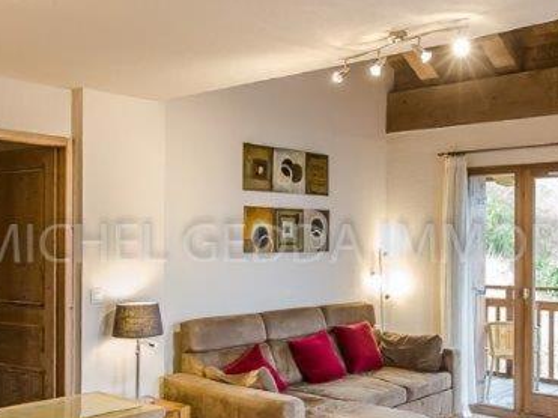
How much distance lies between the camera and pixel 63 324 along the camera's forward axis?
14.3 feet

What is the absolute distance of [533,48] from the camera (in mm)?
5840

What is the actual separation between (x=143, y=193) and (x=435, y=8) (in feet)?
8.25

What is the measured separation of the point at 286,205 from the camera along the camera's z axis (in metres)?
5.81

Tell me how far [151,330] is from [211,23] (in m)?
2.02

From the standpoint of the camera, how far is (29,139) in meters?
4.26

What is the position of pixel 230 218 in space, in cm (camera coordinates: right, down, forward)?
(-35, 8, 537)

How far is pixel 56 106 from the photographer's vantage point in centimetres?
439

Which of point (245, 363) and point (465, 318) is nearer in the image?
point (245, 363)

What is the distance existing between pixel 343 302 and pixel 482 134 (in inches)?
75.5

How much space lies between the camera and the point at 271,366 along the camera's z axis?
481 centimetres

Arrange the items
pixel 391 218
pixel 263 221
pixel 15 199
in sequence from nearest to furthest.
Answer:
pixel 15 199 < pixel 263 221 < pixel 391 218

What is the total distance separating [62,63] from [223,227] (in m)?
1.87

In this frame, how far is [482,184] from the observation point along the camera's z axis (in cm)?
612

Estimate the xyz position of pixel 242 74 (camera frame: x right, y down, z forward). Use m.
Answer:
(-0.19, -0.75, 4.03)

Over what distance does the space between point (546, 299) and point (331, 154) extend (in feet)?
7.24

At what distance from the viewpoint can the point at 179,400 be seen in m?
4.48

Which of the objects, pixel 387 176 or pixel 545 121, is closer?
pixel 545 121

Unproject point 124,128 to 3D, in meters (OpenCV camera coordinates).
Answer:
(-0.98, -0.51, 4.64)

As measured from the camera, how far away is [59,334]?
4372 mm

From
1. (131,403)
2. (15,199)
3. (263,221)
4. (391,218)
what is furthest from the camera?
(391,218)

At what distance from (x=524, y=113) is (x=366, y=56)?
106 inches
